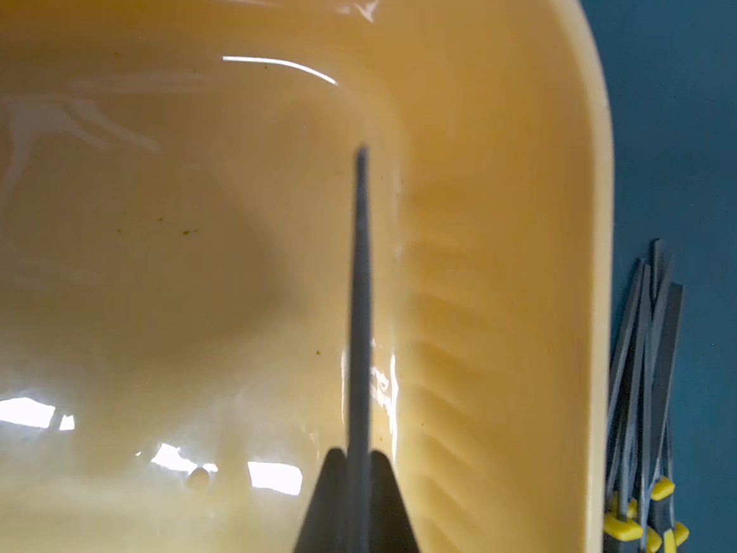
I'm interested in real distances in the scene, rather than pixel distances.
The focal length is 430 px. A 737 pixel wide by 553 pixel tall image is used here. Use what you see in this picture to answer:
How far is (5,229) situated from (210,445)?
7.1cm

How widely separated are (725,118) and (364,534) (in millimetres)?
255

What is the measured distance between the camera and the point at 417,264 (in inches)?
5.30

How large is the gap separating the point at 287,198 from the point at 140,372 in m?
0.057

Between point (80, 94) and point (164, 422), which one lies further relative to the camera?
point (164, 422)

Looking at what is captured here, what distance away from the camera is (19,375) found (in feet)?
0.325

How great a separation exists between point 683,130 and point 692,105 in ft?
0.041

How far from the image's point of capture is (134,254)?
104 millimetres

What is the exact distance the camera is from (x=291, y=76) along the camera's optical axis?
0.357 feet

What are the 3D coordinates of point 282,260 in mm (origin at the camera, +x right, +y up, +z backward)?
(-25, 5, -121)

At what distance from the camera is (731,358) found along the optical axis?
250 mm

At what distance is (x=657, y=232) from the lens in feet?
0.662

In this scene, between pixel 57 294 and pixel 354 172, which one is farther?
pixel 354 172

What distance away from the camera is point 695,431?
0.243 metres

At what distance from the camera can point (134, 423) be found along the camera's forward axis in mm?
113

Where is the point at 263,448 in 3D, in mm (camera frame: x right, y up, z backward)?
(-31, -47, -130)

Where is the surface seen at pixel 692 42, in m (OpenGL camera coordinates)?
(0.149, 0.102, -0.191)

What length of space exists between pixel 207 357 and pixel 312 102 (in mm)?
71

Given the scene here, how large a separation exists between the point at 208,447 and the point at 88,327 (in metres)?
0.044

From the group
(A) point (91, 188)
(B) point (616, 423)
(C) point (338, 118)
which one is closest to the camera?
(A) point (91, 188)

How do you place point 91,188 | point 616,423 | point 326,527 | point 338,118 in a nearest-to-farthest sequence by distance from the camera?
1. point 326,527
2. point 91,188
3. point 338,118
4. point 616,423

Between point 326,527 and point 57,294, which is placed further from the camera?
point 57,294

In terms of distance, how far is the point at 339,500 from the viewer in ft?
0.265
